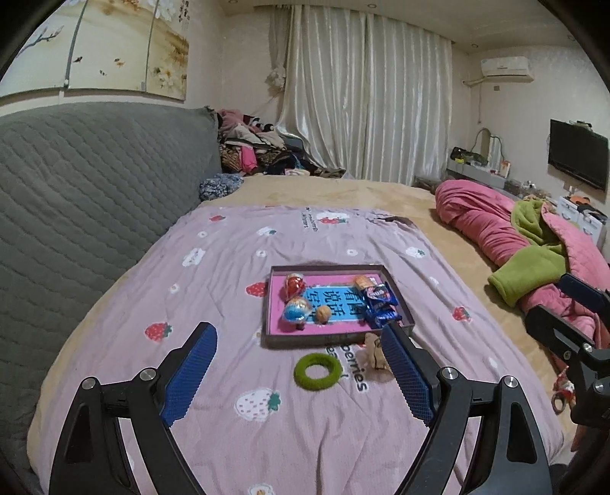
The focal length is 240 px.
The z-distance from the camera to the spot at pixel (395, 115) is 7.5 feet.
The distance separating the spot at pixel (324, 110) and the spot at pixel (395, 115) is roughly 2.9 feet.
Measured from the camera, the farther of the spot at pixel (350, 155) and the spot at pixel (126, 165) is the spot at pixel (350, 155).
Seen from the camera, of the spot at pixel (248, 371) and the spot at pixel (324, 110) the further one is the spot at pixel (324, 110).
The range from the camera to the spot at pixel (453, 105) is 7.2 feet.
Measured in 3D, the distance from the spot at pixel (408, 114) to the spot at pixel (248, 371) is 10.2 feet.
